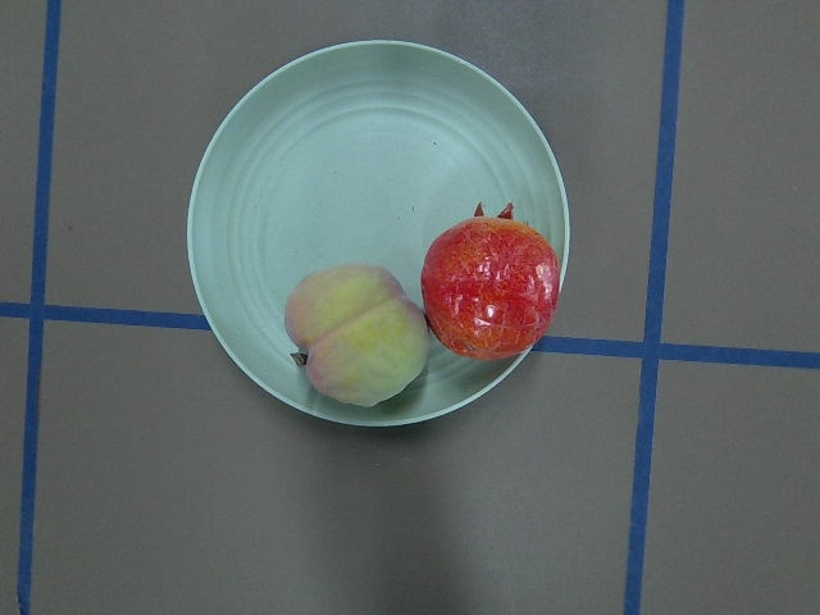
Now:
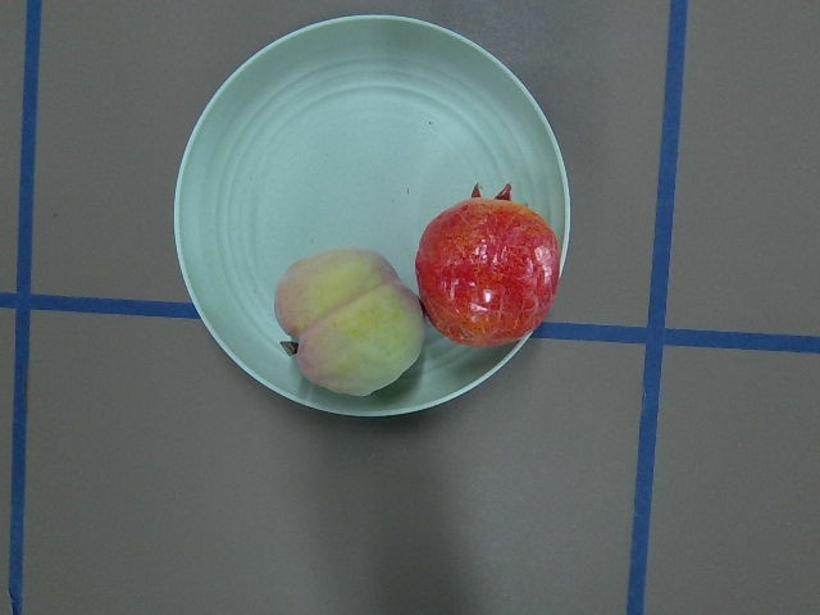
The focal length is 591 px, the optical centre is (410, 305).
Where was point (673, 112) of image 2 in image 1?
[668, 135]
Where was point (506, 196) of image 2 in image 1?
[508, 215]
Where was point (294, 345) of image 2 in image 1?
[303, 356]
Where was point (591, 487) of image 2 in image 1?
[588, 497]
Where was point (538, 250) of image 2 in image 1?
[539, 267]
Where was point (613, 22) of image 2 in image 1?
[611, 49]
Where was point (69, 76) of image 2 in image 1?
[87, 94]
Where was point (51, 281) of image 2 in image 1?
[65, 292]
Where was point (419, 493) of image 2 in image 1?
[421, 502]
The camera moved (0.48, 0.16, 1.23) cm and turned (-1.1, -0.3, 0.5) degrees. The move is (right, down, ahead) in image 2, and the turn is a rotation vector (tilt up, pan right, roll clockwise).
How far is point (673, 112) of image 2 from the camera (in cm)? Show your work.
Same point in image 1: (668, 135)
Lens distortion: small
With the camera's turn undone = (668, 135) rotated by (1.1, 0.3, -0.5) degrees = (672, 120)
Shift in y = 120 - 112 = 8 px, too small to triangulate
Depth: about 35.2 cm
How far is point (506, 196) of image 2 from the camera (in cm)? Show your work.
Same point in image 1: (508, 215)
Lens distortion: small
With the camera's turn undone = (508, 215) rotated by (1.1, 0.3, -0.5) degrees = (511, 202)
Shift in y = 202 - 196 = 6 px, too small to triangulate
Depth: about 33.2 cm
